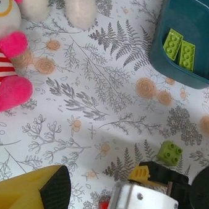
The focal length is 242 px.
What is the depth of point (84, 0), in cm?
38.5
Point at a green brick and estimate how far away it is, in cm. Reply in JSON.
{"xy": [170, 151], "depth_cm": 40.2}
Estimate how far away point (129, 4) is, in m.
0.484
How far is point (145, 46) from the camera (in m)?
0.468
